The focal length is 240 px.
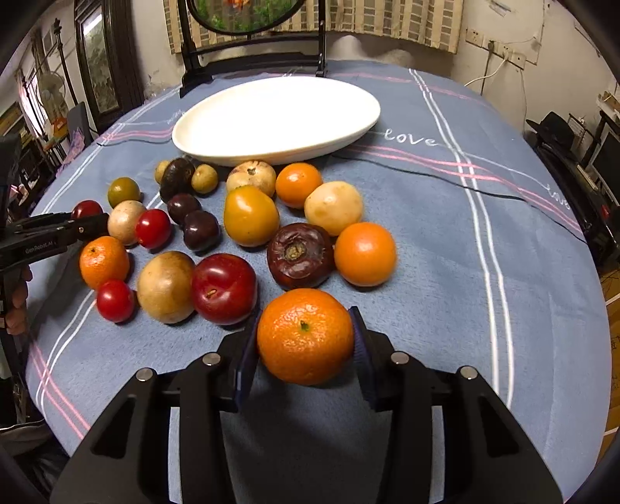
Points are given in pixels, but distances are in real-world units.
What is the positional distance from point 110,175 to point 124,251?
0.215m

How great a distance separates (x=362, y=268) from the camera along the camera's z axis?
12.6 cm

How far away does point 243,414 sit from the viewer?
101 mm

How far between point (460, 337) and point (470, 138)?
0.279 metres

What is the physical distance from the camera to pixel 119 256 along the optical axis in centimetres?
13.7

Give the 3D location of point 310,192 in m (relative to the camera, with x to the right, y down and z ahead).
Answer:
(0.003, -0.043, 0.163)

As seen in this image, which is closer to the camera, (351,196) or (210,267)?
(210,267)

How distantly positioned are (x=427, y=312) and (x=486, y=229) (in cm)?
10.6

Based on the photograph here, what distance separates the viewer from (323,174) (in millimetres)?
207

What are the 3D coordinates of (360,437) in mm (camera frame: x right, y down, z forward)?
(27, 94, 93)

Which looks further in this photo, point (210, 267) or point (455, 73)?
point (455, 73)

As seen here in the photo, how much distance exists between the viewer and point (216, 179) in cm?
19.9

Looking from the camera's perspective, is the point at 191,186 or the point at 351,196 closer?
the point at 351,196

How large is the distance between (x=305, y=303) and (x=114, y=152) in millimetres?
432

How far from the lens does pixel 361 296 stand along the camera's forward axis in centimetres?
14.0

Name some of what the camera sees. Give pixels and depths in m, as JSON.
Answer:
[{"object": "round orange mandarin", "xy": [305, 336], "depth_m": 0.092}]

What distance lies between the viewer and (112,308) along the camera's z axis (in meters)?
0.118

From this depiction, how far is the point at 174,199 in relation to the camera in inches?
6.62
